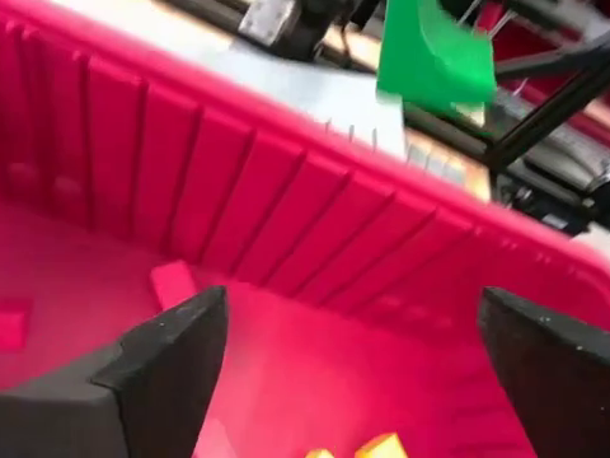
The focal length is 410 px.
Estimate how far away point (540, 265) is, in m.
0.304
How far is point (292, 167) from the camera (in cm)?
25.8
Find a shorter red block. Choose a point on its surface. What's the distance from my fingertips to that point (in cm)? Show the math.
Where the fingertips would meet: at (355, 305), depth ≈ 11.0 cm
Shorter red block: at (1, 313), depth ≈ 29.5 cm
Ahead = object depth - fingertip depth = 29.5 - 11.0 = 18.5 cm
Right of the fingertips ≈ -23.9 cm
Down from the fingertips ≈ 3.9 cm
Distance = √(ahead² + right² + down²) = √(18.5² + (-23.9)² + 3.9²) = 30.5 cm
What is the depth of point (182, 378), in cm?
7.7
